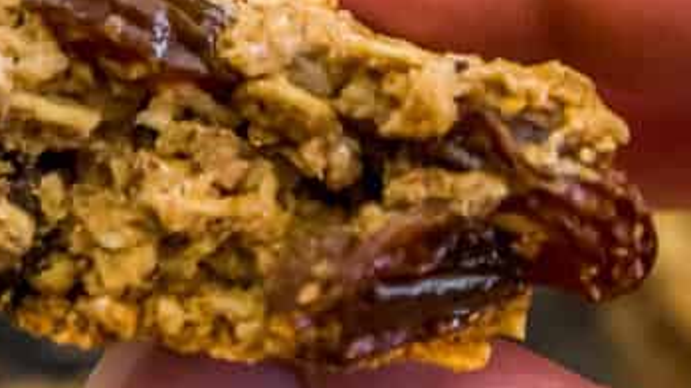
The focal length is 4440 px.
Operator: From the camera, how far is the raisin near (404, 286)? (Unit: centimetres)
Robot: About 30.1 cm.
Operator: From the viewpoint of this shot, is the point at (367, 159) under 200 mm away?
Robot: no
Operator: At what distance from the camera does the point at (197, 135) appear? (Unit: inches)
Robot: Roughly 12.2 in from the viewpoint.
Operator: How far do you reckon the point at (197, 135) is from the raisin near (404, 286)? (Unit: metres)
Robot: approx 0.020 m
